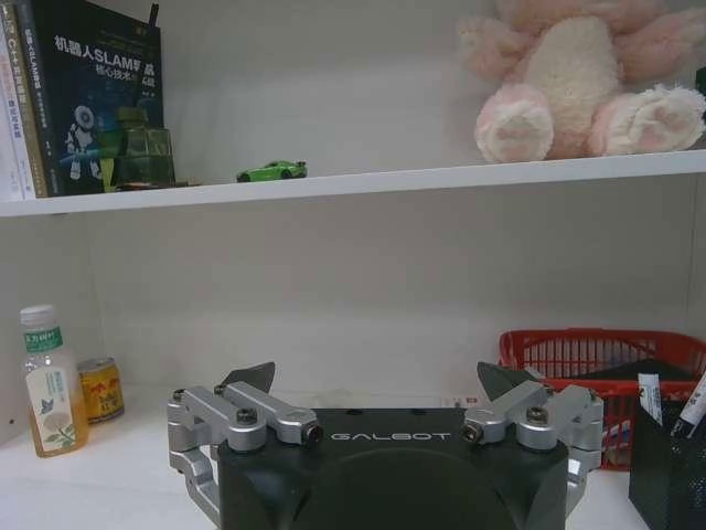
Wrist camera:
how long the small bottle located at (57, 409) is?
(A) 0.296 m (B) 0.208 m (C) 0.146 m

(B)

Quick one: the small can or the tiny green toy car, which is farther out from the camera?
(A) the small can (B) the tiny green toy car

(A)

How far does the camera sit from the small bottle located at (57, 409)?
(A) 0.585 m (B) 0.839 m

(A)

